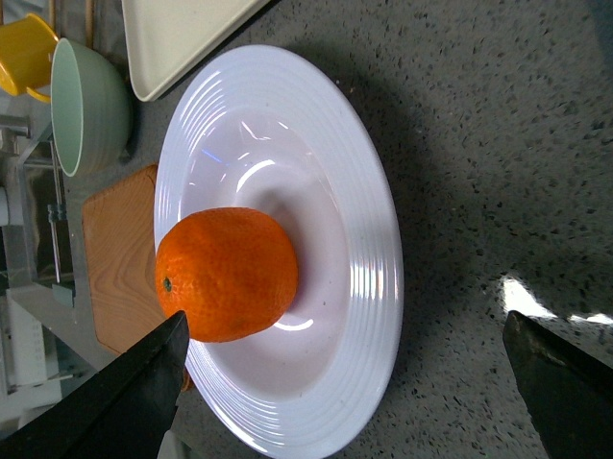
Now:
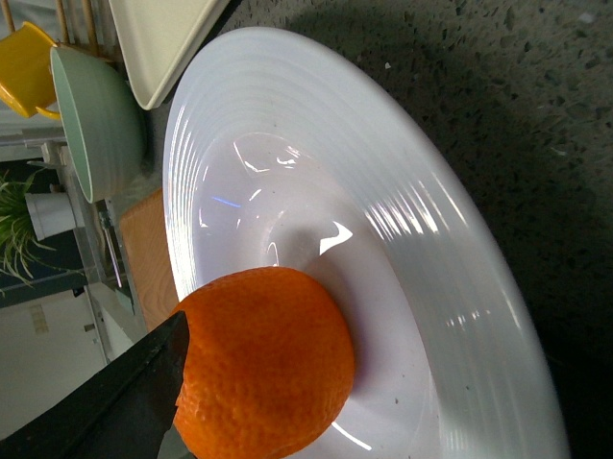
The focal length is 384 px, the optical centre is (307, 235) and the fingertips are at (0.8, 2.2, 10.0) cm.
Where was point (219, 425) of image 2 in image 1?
[207, 290]
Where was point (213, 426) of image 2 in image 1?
[203, 291]
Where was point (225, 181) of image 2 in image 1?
[220, 144]
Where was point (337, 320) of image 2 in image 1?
[291, 244]
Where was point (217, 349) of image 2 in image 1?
[211, 240]
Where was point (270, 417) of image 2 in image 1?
[241, 289]
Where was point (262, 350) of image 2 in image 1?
[240, 247]
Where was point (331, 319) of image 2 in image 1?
[287, 241]
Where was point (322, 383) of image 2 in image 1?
[276, 278]
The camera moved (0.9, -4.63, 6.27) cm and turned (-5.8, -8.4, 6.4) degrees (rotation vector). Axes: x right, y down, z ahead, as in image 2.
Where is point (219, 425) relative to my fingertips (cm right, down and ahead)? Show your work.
Match in image 1: (207, 290)
Lens distortion: small
Without the rotation = (207, 290) rotated by (5.8, 8.4, -6.4) degrees = (270, 257)
Disparity in y = 257 - 425 = -168 px
Pixels from centre = 257 - 235 = 22 px
Depth = (focal length * move down - pixels from centre * move ahead) / disparity = (384 * (-4.63) - 22 * 6.27) / (-168) = (-1777.92 - 137.94) / (-168) = -1915.86 / (-168) = 11.4 cm
Right of the camera = (x - centre x) * depth / focal length = (219 - 307) * 11.4 / 384 = -2.6 cm
Down from the camera = (y - centre y) * depth / focal length = (425 - 235) * 11.4 / 384 = 5.6 cm
From the fingertips = (right, down, depth) - fingertips = (-2.6, 5.6, 11.4) - (0.8, 2.2, 10.0) = (-3.4, 3.4, 1.4) cm
Between the fingers? no
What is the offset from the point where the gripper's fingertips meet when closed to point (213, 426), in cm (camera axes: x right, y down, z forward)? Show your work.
Match in image 1: (203, 291)
Lens distortion: small
Without the rotation = (203, 291) rotated by (5.8, 8.4, -6.4) degrees = (267, 259)
Disparity in y = 259 - 426 = -167 px
Pixels from centre = 259 - 235 = 24 px
Depth = (focal length * move down - pixels from centre * move ahead) / disparity = (384 * (-4.63) - 24 * 6.27) / (-167) = (-1777.92 - 150.48) / (-167) = -1928.4 / (-167) = 11.5 cm
Right of the camera = (x - centre x) * depth / focal length = (213 - 307) * 11.5 / 384 = -2.8 cm
Down from the camera = (y - centre y) * depth / focal length = (426 - 235) * 11.5 / 384 = 5.7 cm
From the fingertips = (right, down, depth) - fingertips = (-2.8, 5.7, 11.5) - (0.8, 2.2, 10.0) = (-3.6, 3.5, 1.5) cm
Between the fingers? no
